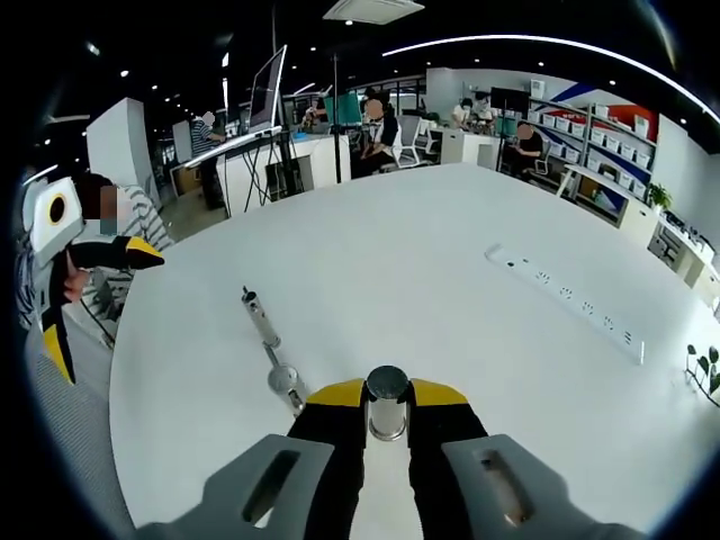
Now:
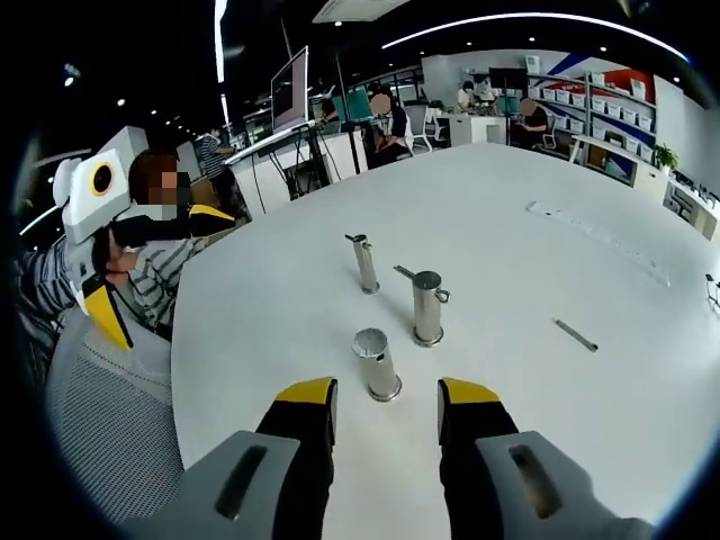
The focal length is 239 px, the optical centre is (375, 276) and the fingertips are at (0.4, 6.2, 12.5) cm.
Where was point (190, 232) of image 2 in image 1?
[128, 264]
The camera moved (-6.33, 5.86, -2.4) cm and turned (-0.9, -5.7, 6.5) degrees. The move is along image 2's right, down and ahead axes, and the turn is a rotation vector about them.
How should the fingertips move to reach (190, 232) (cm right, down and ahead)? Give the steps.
In image 1: (128, 264)
Lens distortion: too large to triangulate
Depth by eye ≈ 16.6 cm
Right of the camera ≈ -16.8 cm
Down from the camera ≈ -4.0 cm
From the fingertips = (right, down, depth) − fingertips = (-16.8, -4.0, 16.6) − (0.4, 6.2, 12.5) = (-17.2, -10.2, 4.1) cm
Would the fingertips close on that exact spot? no
